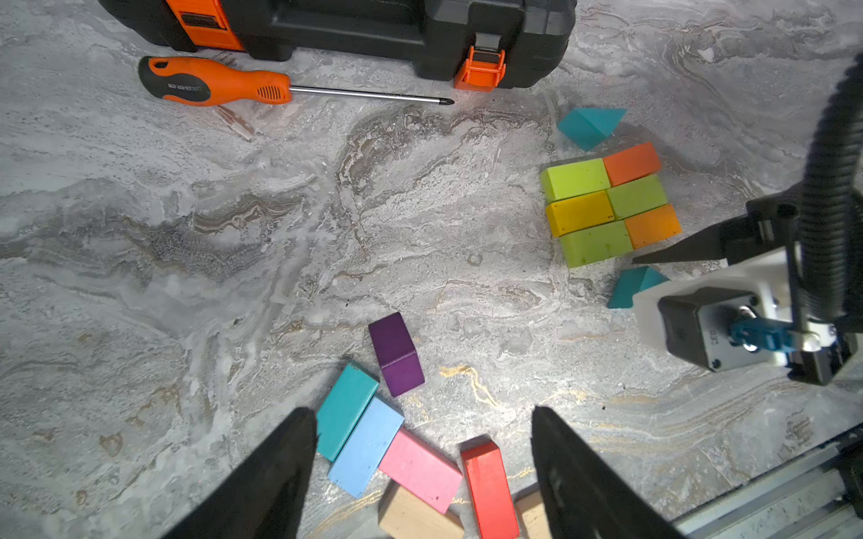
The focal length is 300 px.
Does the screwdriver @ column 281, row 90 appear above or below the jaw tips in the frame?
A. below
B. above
B
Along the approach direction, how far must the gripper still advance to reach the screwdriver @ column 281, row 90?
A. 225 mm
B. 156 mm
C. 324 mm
A
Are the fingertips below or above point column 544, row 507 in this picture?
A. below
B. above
B
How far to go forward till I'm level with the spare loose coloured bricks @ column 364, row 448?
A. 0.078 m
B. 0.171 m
A
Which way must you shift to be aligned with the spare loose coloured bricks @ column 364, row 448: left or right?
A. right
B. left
B
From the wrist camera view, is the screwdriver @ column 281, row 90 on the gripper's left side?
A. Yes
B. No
A
